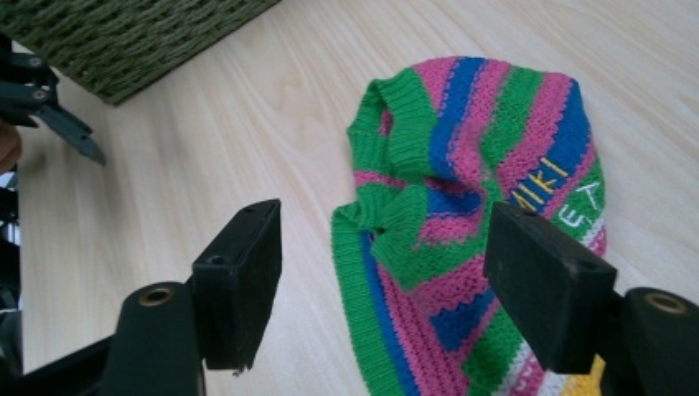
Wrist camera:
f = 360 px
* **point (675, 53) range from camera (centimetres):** 19.2
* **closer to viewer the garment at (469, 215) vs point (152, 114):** garment at (469, 215)
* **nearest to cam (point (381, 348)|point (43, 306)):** point (381, 348)
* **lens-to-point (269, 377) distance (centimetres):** 19.1
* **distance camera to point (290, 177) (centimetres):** 23.5
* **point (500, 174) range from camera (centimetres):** 16.7
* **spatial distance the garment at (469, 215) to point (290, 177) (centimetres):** 12.2
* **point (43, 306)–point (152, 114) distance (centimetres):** 16.3
